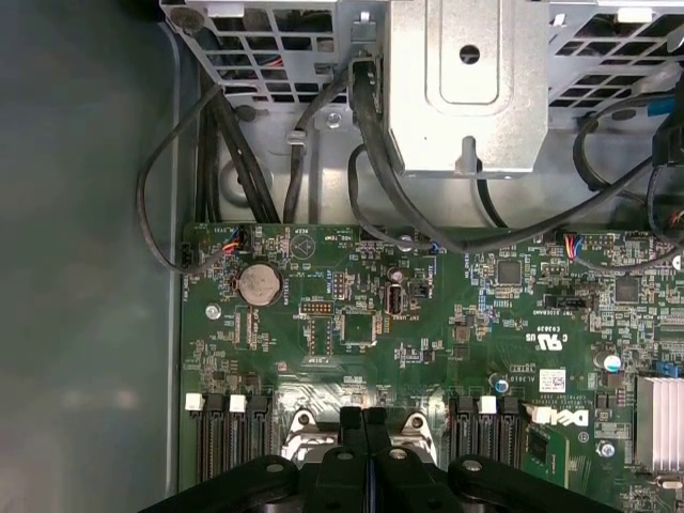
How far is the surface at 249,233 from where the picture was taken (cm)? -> 21.1 centimeters
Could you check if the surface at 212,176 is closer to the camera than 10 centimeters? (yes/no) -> no
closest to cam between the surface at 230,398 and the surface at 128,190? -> the surface at 128,190
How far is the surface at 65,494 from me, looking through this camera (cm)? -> 13.0 centimeters
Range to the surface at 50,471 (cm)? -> 12.4 centimeters
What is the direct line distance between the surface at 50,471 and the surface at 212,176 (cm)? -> 14.8 centimeters
